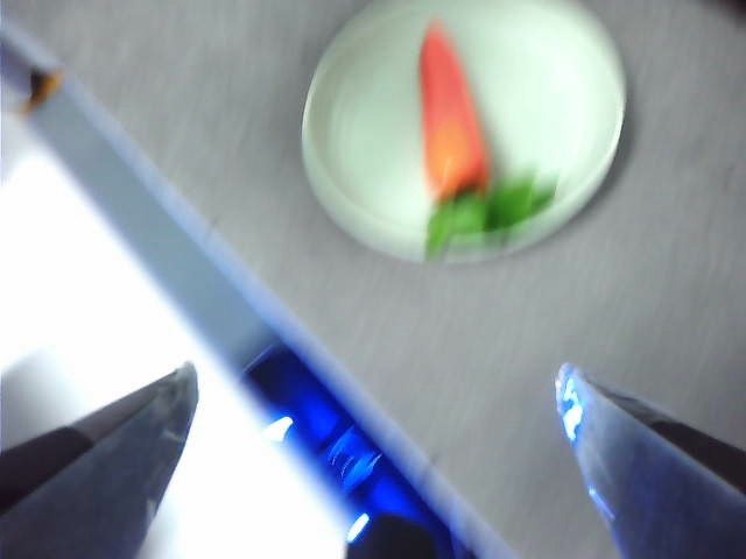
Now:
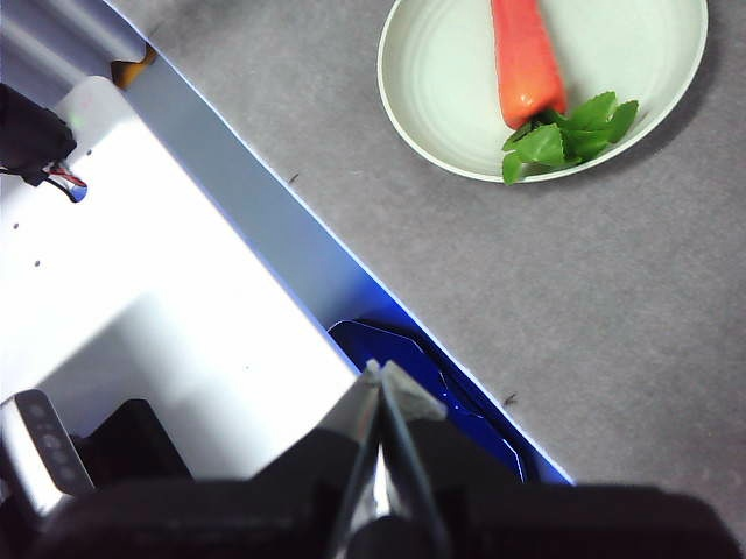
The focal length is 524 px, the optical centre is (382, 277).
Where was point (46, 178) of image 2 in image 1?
out of view
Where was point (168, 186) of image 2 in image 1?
[72, 231]
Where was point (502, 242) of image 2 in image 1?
[426, 311]
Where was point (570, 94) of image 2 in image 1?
[493, 168]
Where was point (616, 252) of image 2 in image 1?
[535, 327]
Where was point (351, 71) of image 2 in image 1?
[278, 122]
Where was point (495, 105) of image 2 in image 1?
[422, 170]
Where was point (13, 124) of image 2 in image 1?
out of view
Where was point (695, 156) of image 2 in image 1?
[611, 235]
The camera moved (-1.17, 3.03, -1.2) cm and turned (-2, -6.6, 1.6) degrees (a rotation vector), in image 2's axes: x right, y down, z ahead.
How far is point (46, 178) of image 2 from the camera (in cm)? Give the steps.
Same point in image 1: out of view, so can't triangulate
Depth by eye ≈ 45.6 cm
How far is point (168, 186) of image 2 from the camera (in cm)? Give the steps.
Same point in image 1: (72, 231)
Lens distortion: small
Corrected for the turn = (72, 231) rotated by (2, 6.6, -1.6) degrees = (146, 223)
Disparity in y = 223 - 186 = 37 px
Pixels from centre = 223 - 277 = -54 px
Depth = (focal length * move down - pixels from centre * move ahead) / disparity = (524 * 3.03 - (-54) * (-1.2)) / 37 = (1587.72 - 64.8) / 37 = 1522.92 / 37 = 41.2 cm
